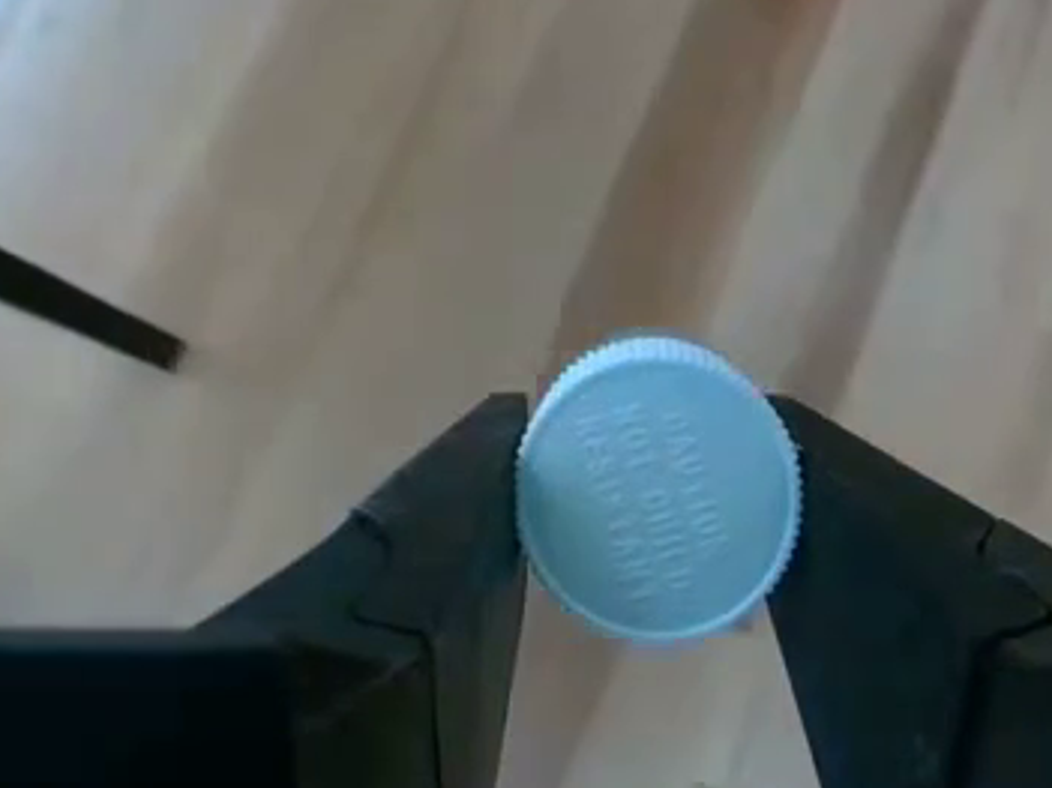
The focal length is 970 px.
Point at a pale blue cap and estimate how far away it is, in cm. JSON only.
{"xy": [654, 486], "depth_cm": 8.6}
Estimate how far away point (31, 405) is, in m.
0.304
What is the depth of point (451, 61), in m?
0.324
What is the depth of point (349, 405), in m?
0.295
